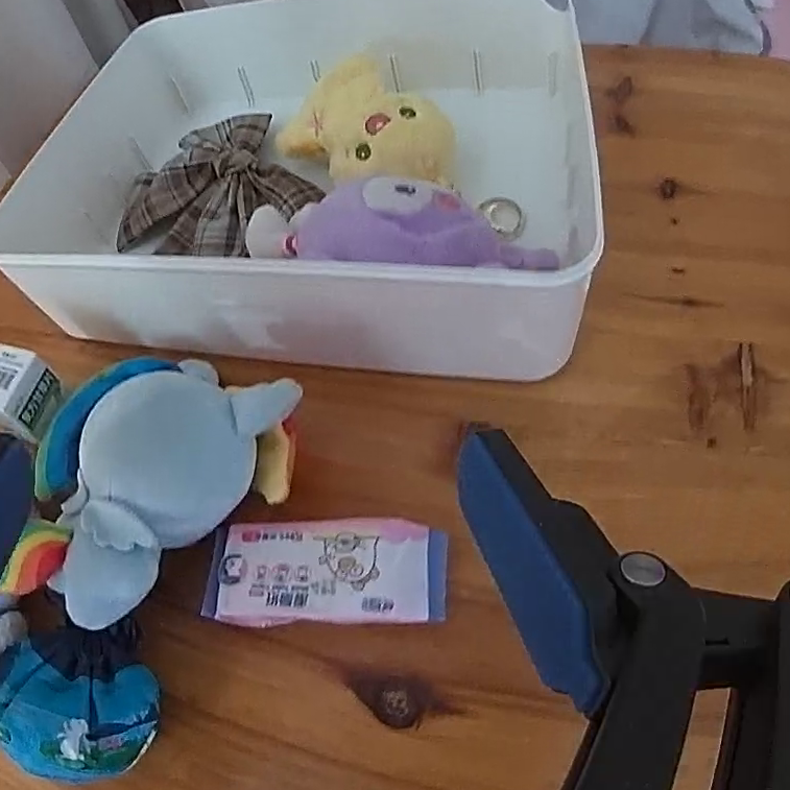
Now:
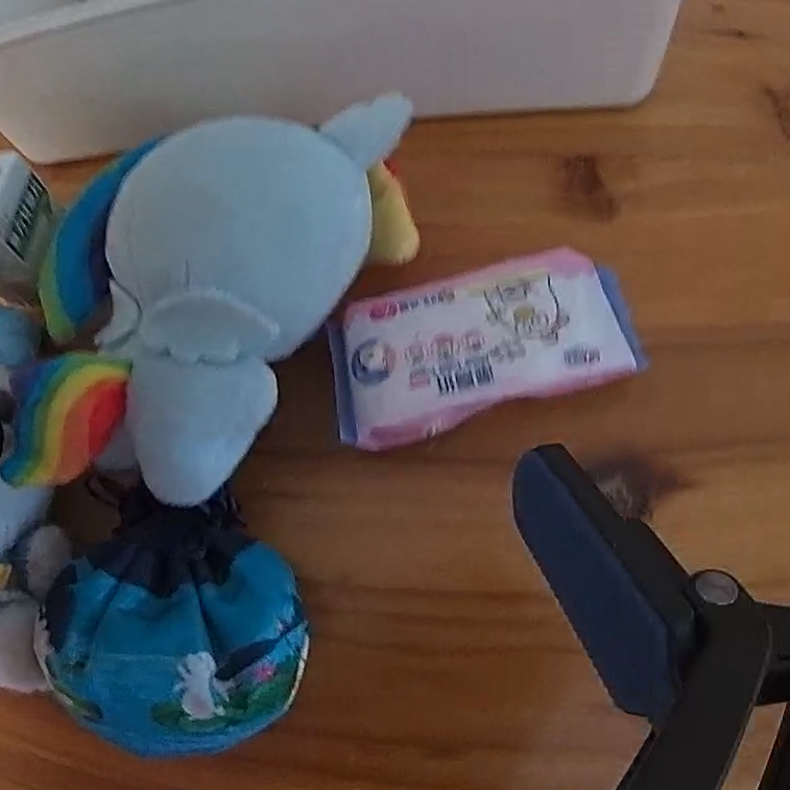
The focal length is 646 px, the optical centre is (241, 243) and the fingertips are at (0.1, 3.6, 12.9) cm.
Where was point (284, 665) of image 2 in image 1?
[131, 742]
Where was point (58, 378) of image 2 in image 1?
[25, 533]
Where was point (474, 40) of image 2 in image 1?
[383, 328]
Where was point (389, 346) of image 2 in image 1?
[246, 562]
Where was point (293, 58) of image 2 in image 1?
[245, 319]
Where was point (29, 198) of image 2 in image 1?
[42, 386]
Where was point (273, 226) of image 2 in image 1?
[173, 470]
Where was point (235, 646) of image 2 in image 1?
[102, 721]
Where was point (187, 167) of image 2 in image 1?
[132, 410]
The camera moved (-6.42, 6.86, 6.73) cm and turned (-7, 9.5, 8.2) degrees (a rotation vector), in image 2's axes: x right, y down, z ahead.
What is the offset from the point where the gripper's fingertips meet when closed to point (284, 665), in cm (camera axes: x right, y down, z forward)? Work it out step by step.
Same point in image 1: (131, 742)
Lens distortion: too large to triangulate
Depth by eye ≈ 14.7 cm
Right of the camera ≈ 1.2 cm
Down from the camera ≈ 11.4 cm
From the fingertips = (right, down, depth) − fingertips = (1.2, 11.4, 14.7) − (0.1, 3.6, 12.9) = (1.1, 7.8, 1.8) cm
Between the fingers? no
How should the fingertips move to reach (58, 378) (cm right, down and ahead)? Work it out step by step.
Same point in image 1: (25, 533)
Lens distortion: too large to triangulate
Depth by eye ≈ 16.4 cm
Right of the camera ≈ -4.8 cm
Down from the camera ≈ 3.6 cm
From the fingertips = (right, down, depth) − fingertips = (-4.8, 3.6, 16.4) − (0.1, 3.6, 12.9) = (-4.9, 0.0, 3.5) cm
Between the fingers? no
